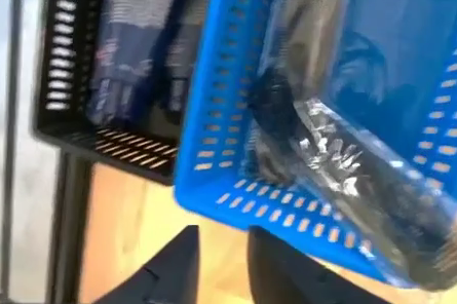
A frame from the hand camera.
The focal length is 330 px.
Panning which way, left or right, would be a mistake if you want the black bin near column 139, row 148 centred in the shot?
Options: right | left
right
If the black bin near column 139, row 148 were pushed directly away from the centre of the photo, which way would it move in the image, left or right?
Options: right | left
left
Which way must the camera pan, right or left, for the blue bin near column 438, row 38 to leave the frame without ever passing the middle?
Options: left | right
left
